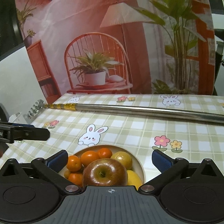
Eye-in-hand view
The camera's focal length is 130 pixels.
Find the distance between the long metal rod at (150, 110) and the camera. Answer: Around 439 millimeters
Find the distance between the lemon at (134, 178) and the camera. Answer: Around 222 millimeters
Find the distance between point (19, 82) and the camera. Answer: Around 1289 millimeters
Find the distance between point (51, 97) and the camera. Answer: Around 1093 millimeters
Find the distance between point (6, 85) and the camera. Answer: Around 1233 millimeters
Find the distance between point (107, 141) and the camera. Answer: Around 400 millimeters
